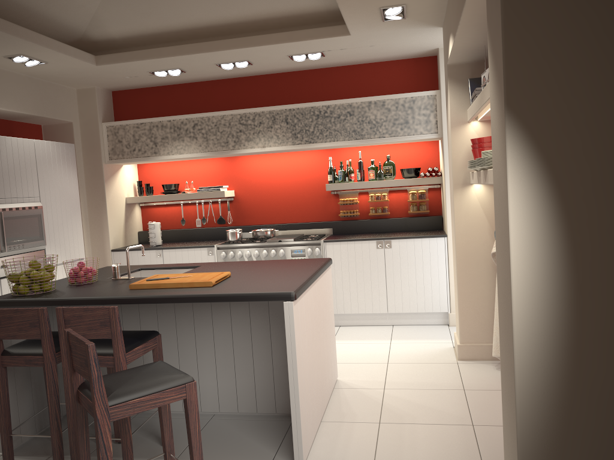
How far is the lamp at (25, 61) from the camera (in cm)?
506.3
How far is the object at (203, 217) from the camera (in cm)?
712.6
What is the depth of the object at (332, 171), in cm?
651.3
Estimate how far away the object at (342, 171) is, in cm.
646.8
